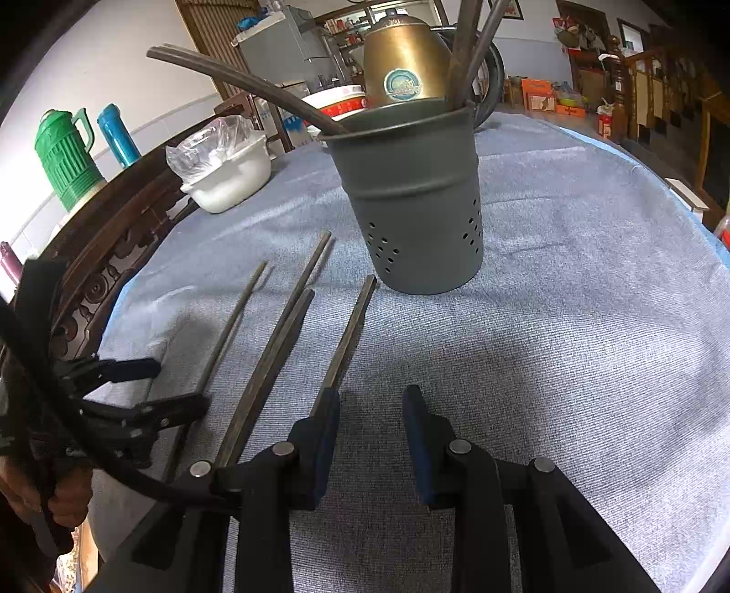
### Tell me which of the single chopstick at (351,329) and the point at (471,179) sits nearer to the lens.
the point at (471,179)

### Tell me which of the point at (132,349) and the grey perforated holder at (410,200) sits nearer to the lens.
the grey perforated holder at (410,200)

### Tell me which of the point at (207,288) and the point at (457,244) sits nearer to the lens.
the point at (457,244)

